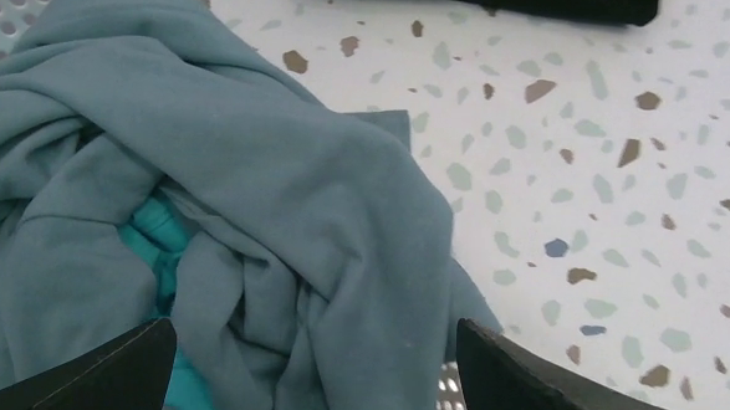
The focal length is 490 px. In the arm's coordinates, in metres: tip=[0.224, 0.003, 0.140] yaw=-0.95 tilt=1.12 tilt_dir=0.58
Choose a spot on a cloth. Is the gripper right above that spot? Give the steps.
Cloth: at (314, 291)
Going straight down, the gripper lands at: (307, 344)
Offset right in the picture: about 0.002 m
Offset up in the picture: about 0.022 m
Picture right, in the arm's axes = (cos(yaw), sin(yaw)) = (cos(-0.95), sin(-0.95)) = (0.582, -0.813)
Picture up, in the arm's axes = (-sin(yaw), cos(yaw)) = (0.813, 0.582)
Move = offset right * picture right + offset up * picture up = 0.002 * (0.582, -0.813) + 0.022 * (0.813, 0.582) = (0.019, 0.011) m
Goal = tip + move = (0.224, 0.003) + (0.019, 0.011) = (0.243, 0.014) m
Distance to move = sqrt(0.019^2 + 0.011^2) = 0.022 m
Lined up (within 0.02 m)? 0.022 >= 0.02, so no
